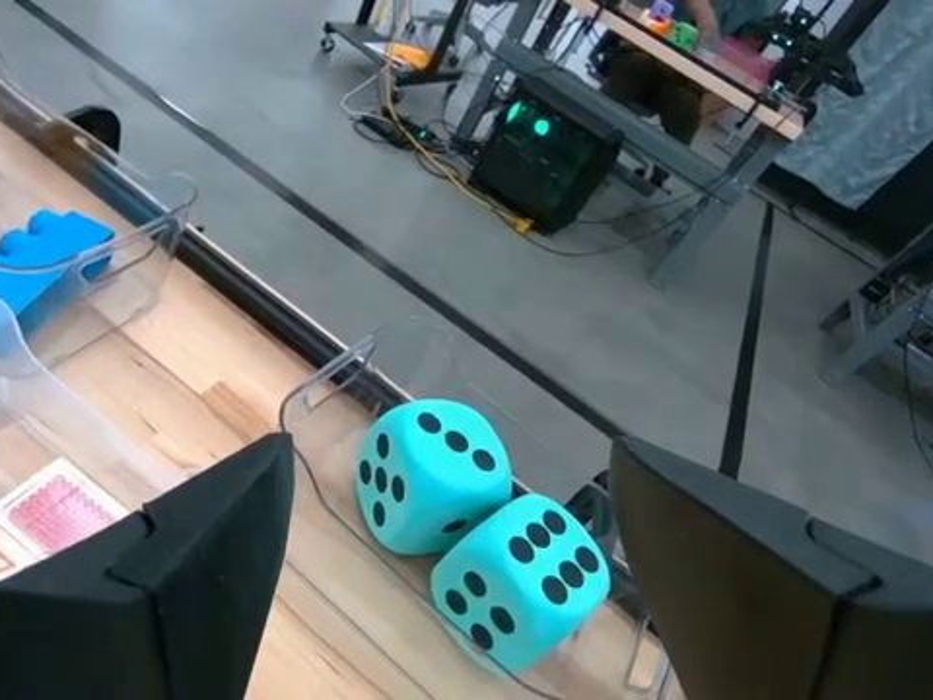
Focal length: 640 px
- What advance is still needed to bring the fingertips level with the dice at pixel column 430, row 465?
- about 25.1 centimetres
